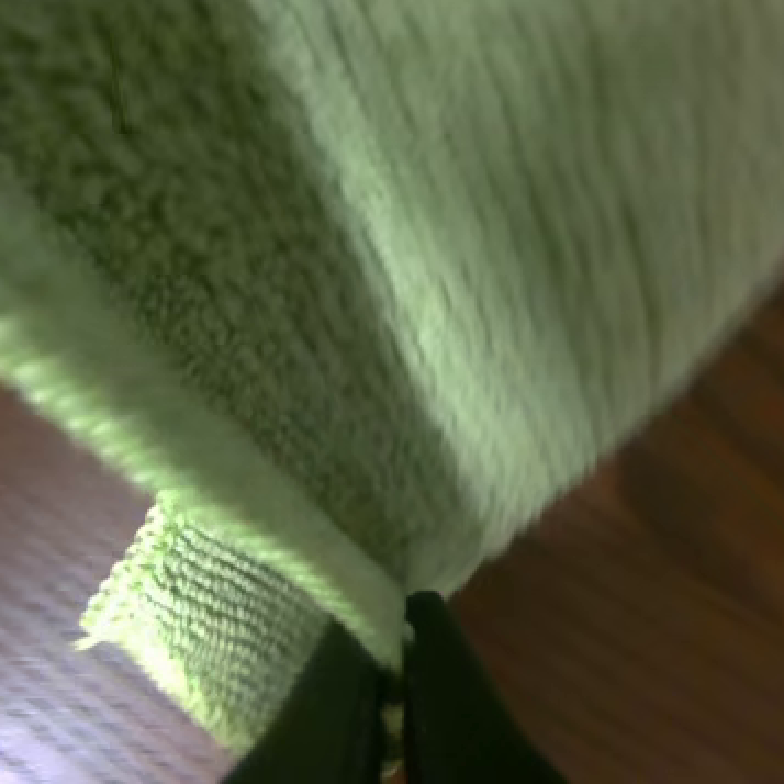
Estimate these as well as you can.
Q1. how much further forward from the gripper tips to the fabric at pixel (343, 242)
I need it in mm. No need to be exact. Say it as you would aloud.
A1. thirty-six millimetres

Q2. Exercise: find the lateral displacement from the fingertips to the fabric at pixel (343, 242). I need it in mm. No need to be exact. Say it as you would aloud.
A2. six millimetres to the left

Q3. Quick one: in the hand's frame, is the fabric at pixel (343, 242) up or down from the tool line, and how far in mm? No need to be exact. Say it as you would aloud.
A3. forty-six millimetres up

